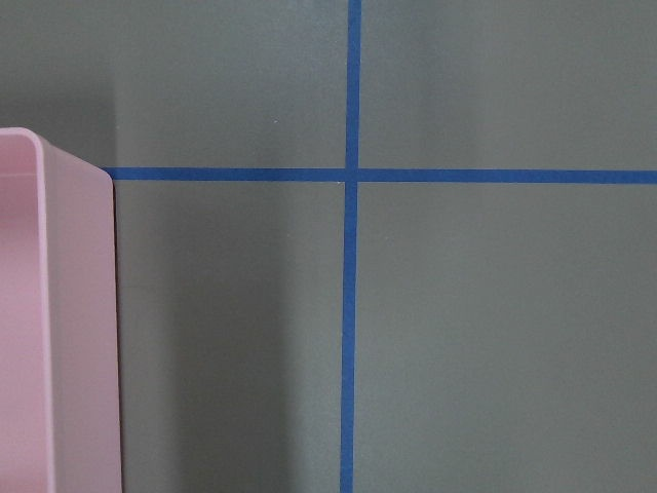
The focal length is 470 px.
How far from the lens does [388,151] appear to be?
1.213 feet

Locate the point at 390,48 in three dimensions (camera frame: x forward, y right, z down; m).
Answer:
(0.369, 0.047, -0.152)

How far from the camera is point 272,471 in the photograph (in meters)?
0.376

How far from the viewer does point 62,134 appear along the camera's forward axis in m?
0.378

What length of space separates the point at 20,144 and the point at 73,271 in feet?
0.277

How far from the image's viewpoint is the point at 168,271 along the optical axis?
37.6cm

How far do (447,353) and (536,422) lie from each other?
0.088 m

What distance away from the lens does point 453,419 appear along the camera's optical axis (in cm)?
37.1

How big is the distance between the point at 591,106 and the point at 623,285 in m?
0.140

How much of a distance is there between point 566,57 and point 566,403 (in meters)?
0.267

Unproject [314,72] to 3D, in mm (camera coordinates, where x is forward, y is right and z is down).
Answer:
(371, -12, -135)

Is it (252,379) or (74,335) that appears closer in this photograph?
(74,335)

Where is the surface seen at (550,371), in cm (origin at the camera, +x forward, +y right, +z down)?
(36.8, 17.2, 9.8)

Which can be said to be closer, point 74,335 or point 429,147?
point 74,335

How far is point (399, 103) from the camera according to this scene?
1.210ft

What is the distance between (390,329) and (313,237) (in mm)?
94

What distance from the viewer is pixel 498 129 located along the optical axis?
366 millimetres

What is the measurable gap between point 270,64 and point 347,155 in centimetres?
9.4

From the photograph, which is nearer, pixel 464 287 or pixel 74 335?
pixel 74 335

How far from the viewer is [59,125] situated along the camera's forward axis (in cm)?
37.8

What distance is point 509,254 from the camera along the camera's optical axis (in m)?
0.368
